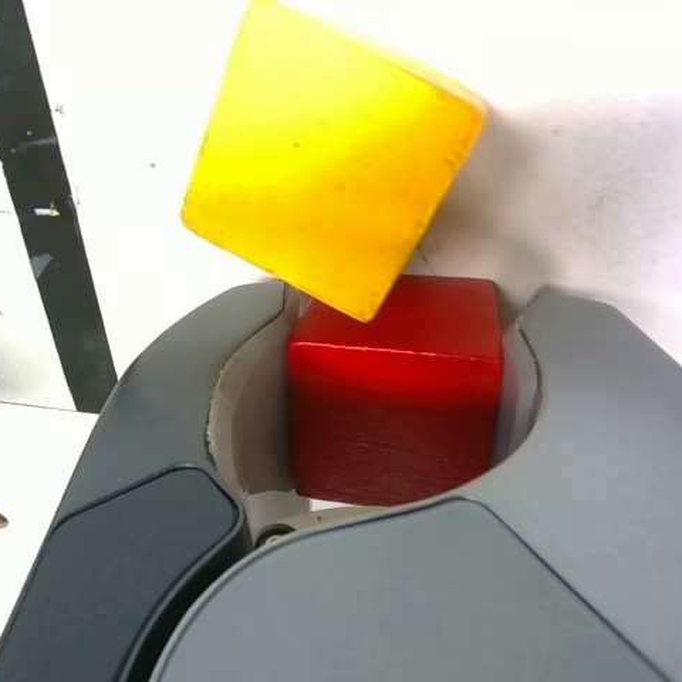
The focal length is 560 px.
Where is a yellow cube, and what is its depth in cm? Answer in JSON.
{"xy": [336, 145], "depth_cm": 8.9}
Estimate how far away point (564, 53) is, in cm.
10.8
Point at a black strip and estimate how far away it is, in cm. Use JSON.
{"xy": [2, 49], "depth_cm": 13.6}
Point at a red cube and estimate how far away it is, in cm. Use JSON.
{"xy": [392, 394], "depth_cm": 10.5}
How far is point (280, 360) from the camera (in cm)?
10.7
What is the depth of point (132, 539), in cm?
6.7
